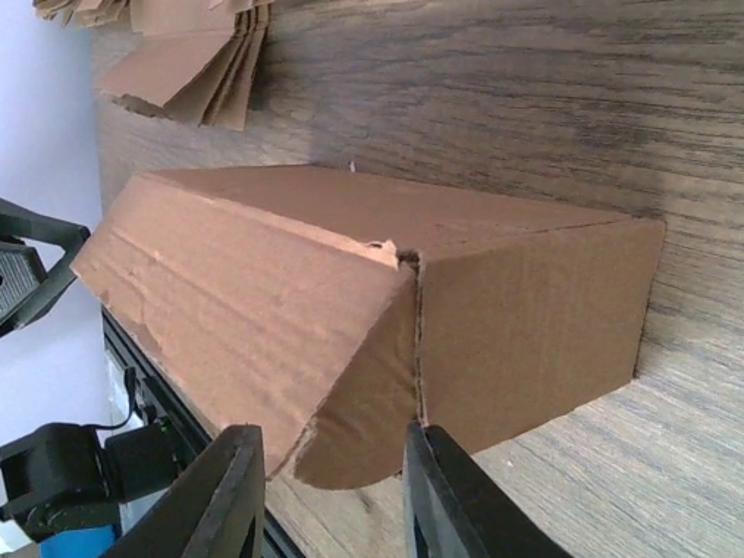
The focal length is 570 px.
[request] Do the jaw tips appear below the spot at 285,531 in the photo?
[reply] no
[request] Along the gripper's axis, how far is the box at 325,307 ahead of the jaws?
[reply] 1 in
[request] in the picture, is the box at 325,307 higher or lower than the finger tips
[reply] higher
